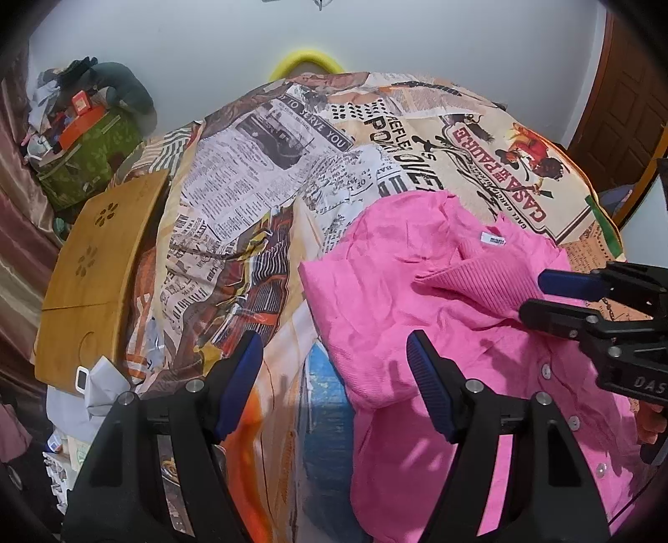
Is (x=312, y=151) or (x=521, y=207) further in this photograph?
(x=312, y=151)

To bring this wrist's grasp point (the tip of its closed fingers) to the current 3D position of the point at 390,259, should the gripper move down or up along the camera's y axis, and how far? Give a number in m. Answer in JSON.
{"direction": "up", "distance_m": 0.043}

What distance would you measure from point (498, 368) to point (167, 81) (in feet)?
5.289

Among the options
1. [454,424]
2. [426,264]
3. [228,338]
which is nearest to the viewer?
[454,424]

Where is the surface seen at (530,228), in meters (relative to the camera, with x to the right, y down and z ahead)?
(0.315, -0.066, 0.323)

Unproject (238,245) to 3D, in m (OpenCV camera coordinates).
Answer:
(-0.137, -0.033, 0.347)

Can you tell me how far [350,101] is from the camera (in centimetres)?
45.1

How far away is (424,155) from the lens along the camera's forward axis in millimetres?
328

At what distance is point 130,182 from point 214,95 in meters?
0.885

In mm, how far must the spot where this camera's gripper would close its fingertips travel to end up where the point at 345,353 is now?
35

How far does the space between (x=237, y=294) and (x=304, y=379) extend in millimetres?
176

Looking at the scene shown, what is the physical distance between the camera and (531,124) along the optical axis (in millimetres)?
1294

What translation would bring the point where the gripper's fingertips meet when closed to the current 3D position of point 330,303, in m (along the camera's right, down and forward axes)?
(-0.003, -0.010, 0.061)

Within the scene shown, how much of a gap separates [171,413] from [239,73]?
1.429 metres

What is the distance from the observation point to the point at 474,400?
6.4 centimetres

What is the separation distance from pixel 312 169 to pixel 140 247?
352 mm

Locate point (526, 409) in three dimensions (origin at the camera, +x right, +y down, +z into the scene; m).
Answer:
(0.063, 0.046, 0.057)

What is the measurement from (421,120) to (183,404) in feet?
1.874

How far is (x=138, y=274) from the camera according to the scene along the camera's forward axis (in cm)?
36.5

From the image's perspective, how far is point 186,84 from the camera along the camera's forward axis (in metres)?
0.910

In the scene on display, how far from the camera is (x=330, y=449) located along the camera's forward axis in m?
0.138

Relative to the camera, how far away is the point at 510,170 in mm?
377

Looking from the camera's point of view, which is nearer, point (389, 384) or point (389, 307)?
point (389, 384)

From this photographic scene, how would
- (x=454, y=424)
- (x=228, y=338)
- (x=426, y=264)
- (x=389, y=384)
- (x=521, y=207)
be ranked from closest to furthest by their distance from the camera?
(x=454, y=424), (x=389, y=384), (x=426, y=264), (x=228, y=338), (x=521, y=207)

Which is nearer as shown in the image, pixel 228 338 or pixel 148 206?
pixel 228 338

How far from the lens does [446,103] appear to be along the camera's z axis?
0.442 m

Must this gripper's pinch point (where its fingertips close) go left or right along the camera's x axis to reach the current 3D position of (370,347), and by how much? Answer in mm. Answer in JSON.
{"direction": "right", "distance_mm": 24}
